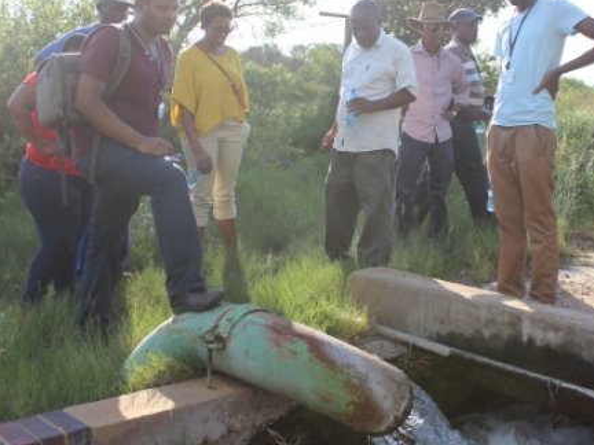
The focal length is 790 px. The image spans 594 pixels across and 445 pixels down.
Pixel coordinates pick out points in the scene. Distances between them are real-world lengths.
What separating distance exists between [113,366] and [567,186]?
522 cm

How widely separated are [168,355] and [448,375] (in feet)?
4.46

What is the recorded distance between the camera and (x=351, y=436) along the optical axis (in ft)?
10.9

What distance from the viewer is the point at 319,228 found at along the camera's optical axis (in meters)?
6.31

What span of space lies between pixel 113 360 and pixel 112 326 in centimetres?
41

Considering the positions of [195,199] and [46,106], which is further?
[195,199]

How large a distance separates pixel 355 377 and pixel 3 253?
3646 millimetres

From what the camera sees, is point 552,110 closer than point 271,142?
Yes

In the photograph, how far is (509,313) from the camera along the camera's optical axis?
3434 millimetres

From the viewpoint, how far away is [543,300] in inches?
156

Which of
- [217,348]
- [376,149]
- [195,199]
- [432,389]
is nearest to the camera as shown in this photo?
[217,348]

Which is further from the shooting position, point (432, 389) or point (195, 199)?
point (195, 199)

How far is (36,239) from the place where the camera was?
234 inches

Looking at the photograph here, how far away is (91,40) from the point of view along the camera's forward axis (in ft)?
10.9

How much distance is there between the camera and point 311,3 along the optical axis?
2367 cm

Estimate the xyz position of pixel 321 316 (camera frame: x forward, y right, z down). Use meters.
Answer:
(3.74, 0.11, 0.44)

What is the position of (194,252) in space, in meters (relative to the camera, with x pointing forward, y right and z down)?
(3.27, -0.42, 0.12)

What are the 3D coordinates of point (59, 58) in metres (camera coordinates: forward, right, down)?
(3.45, -1.02, -0.71)

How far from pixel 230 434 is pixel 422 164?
10.3ft

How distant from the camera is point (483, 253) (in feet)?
17.2

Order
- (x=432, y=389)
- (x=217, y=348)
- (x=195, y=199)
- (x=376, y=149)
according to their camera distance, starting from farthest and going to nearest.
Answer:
(x=195, y=199) → (x=376, y=149) → (x=432, y=389) → (x=217, y=348)

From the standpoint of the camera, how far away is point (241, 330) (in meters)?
2.94

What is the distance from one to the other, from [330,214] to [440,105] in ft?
4.27
